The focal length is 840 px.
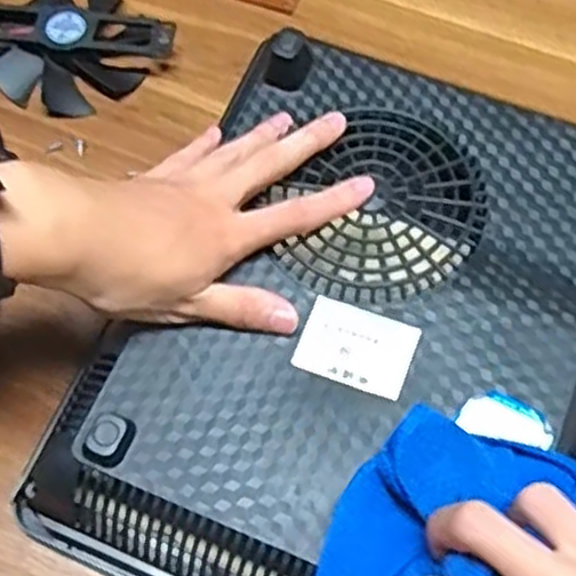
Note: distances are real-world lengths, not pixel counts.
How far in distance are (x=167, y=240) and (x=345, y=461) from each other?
0.436 ft

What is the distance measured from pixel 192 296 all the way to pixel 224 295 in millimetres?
16

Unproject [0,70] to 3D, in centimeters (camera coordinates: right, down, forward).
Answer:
(-18.5, -14.0, 55.3)

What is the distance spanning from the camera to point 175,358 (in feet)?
1.367

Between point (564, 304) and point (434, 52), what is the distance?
9.18 inches

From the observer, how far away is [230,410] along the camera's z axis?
0.405 metres

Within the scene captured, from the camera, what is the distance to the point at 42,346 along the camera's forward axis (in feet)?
1.531

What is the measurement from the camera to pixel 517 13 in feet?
1.974

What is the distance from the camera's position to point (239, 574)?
0.387 meters

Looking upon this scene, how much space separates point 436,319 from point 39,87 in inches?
11.94

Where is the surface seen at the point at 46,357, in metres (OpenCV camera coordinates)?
(-0.135, 0.039, 0.465)

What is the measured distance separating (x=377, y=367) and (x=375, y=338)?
0.016 m

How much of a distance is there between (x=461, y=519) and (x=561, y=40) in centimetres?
39.0

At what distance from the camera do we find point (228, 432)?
1.309ft

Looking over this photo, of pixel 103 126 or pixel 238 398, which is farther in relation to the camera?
pixel 103 126

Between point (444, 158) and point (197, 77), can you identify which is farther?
point (197, 77)

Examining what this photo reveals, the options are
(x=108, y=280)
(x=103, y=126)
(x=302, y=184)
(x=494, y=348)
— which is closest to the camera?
(x=108, y=280)

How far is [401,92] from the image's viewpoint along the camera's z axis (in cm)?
50.7

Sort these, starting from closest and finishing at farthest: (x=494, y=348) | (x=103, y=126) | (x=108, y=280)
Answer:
(x=108, y=280) < (x=494, y=348) < (x=103, y=126)

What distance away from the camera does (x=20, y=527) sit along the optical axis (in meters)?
0.426

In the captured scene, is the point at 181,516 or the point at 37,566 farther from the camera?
the point at 37,566

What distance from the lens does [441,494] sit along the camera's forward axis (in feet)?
1.161

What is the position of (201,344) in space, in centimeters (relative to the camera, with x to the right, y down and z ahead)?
(-4.3, 2.8, 41.9)
